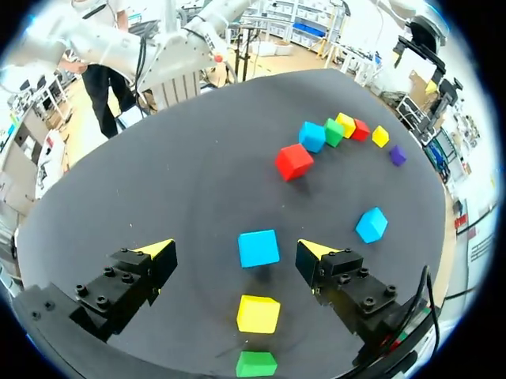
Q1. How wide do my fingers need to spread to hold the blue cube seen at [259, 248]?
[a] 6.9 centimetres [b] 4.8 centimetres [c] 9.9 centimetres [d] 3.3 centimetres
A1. [d]

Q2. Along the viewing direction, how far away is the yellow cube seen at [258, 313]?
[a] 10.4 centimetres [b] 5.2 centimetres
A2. [a]

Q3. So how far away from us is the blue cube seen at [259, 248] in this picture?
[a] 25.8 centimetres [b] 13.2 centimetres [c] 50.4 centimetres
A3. [b]

